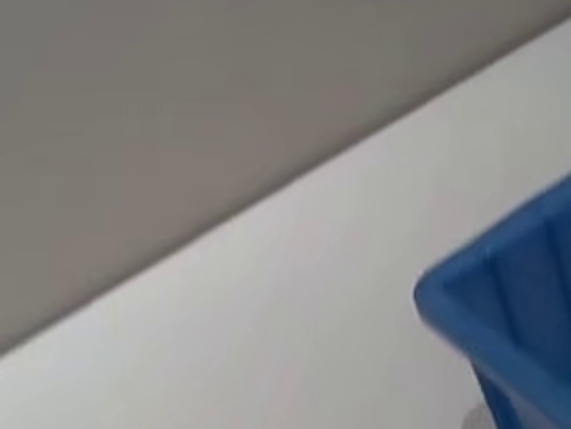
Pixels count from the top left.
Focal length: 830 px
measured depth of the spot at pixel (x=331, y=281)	16.1 in
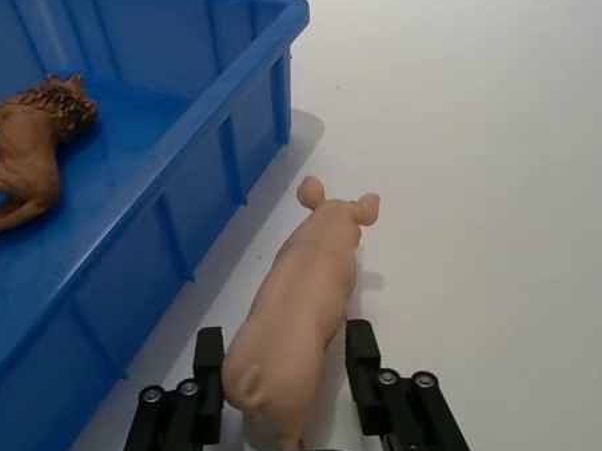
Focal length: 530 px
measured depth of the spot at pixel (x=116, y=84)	12.2 in
